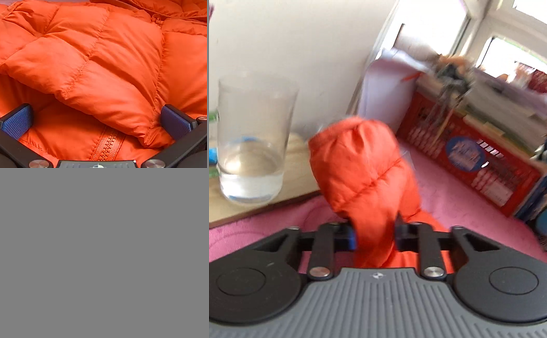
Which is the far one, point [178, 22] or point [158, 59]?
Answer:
point [178, 22]
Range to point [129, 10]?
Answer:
248 mm
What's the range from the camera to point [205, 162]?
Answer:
58 mm
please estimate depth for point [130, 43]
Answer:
171 mm
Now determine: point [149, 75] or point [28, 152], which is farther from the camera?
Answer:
point [149, 75]
